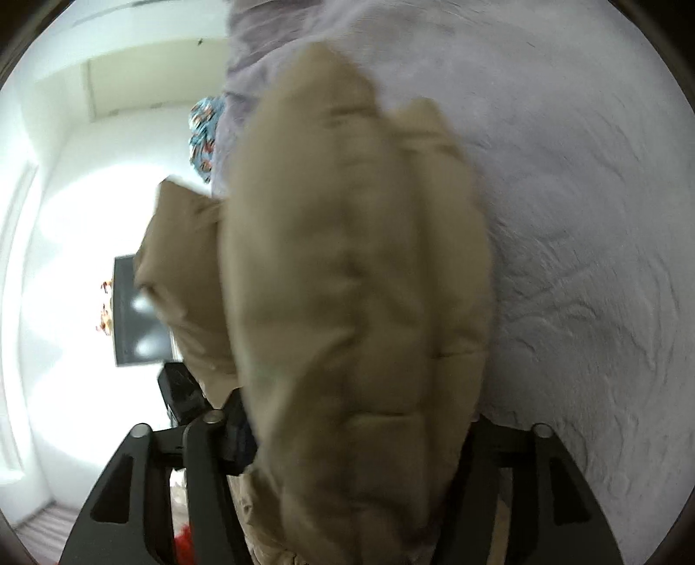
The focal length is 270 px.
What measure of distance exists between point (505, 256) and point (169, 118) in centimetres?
258.8

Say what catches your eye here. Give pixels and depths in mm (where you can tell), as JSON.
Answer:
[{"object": "dark screen", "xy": [135, 313], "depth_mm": 1282}, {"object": "jacket", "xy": [356, 283], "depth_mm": 62}, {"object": "bed cover", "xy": [587, 217]}]

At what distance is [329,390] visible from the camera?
0.060 m

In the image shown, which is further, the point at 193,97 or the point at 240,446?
the point at 193,97

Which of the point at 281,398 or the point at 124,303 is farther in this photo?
the point at 124,303

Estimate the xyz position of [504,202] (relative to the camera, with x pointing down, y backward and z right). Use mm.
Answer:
(-35, -83, 61)

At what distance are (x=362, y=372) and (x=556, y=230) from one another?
79 millimetres

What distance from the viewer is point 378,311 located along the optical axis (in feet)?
0.204

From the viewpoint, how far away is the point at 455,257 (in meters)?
0.070

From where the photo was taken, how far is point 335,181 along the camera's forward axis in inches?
2.40

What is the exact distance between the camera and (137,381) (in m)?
1.207

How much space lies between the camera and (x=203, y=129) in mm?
807

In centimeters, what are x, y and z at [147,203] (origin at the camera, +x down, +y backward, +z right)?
(-64.7, -143.0, -137.5)

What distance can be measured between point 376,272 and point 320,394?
3.2cm

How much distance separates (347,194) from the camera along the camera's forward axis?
61 millimetres

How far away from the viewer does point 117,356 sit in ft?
3.825

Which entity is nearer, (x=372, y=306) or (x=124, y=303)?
(x=372, y=306)

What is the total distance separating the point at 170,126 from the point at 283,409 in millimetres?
2512
